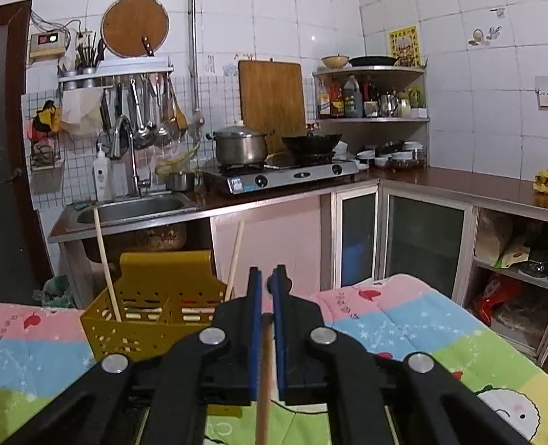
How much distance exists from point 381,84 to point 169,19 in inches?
54.78

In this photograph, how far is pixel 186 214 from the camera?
3.674 feet

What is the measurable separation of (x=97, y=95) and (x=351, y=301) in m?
1.396

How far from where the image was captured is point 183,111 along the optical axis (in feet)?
5.079

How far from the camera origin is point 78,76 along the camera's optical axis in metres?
1.161

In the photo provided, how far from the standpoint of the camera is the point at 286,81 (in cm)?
180.6

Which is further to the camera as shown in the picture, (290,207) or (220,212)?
(290,207)

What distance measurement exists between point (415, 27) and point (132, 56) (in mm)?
1774

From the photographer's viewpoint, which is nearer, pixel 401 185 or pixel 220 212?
pixel 220 212

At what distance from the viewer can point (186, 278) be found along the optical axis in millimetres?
331

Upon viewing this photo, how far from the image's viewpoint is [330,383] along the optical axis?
7.0cm

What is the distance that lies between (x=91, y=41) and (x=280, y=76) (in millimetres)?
1129

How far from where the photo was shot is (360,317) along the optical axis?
44.3 centimetres

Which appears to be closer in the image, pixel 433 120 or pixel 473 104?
pixel 473 104

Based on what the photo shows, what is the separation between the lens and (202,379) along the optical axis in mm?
69

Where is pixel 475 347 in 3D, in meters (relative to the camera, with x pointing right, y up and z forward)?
(0.252, -0.164, 0.317)

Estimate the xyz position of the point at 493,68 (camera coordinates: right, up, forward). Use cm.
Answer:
(125.8, 82.6, 130.4)

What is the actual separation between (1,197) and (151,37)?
3.842ft

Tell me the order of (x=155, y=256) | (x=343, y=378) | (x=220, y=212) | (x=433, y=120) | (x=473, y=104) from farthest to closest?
(x=433, y=120), (x=473, y=104), (x=220, y=212), (x=155, y=256), (x=343, y=378)

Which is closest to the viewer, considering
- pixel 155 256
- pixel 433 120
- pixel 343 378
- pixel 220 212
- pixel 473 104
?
pixel 343 378

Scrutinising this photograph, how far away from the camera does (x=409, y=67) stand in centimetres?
166.7

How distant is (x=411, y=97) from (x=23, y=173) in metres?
2.309

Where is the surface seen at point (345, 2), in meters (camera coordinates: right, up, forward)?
(0.557, 1.640, 1.921)
